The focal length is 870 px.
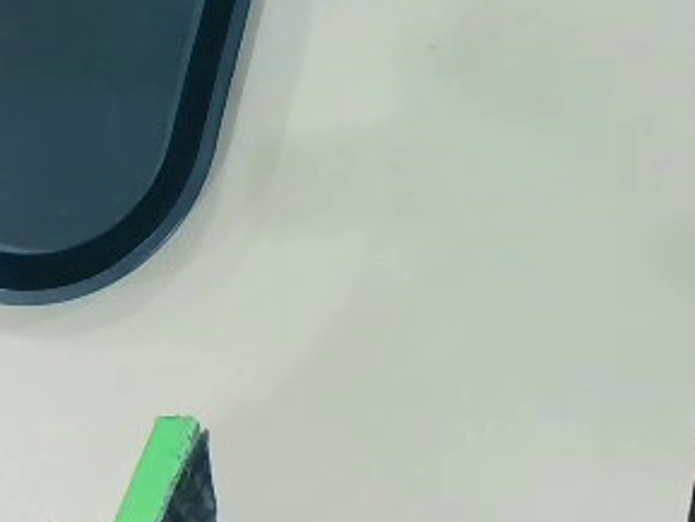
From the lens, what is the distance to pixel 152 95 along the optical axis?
0.867ft

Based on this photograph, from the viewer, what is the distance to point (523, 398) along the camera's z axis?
0.985ft

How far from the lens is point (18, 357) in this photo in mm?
268

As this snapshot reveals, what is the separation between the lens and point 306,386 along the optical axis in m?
0.29

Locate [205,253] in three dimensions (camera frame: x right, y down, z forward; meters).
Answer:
(-0.045, -0.002, 0.276)

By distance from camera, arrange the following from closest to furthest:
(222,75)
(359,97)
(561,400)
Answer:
(222,75)
(359,97)
(561,400)

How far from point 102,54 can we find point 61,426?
120 mm

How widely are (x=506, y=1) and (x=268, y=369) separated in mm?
147

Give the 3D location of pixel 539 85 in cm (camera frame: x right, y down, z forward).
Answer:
(6.6, -6.0, 28.9)

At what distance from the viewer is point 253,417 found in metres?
0.28

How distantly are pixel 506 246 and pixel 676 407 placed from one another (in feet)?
0.32

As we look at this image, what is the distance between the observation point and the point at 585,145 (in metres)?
0.29

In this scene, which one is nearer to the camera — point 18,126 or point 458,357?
point 18,126

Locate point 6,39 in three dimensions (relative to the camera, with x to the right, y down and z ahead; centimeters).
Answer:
(-10.9, -6.7, 25.4)

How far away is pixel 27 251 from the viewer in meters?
0.26

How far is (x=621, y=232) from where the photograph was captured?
0.30m

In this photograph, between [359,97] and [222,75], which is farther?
[359,97]

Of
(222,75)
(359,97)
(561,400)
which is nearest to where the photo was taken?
(222,75)

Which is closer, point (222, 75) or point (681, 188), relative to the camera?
point (222, 75)

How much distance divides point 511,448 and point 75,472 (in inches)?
5.91

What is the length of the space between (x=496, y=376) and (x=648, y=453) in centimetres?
7.2

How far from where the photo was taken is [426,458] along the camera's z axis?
0.972 ft
